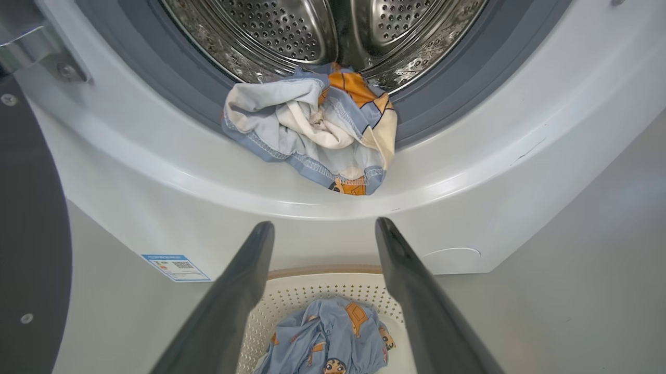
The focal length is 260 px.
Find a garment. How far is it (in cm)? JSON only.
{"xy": [310, 120], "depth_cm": 21.3}
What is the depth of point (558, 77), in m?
0.192
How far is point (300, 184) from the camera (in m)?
0.280
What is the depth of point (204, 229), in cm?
31.1
